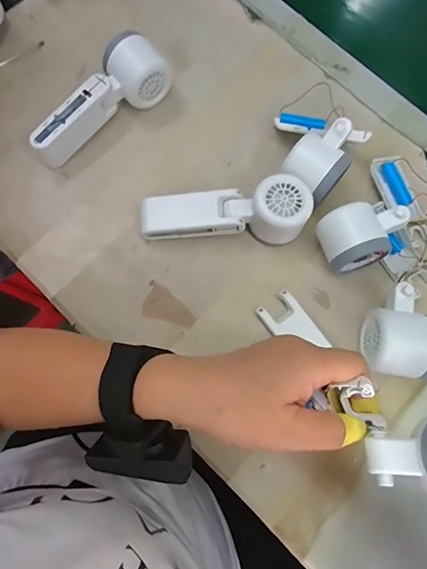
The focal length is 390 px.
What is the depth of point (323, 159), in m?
0.367
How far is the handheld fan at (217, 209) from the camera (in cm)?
38.8
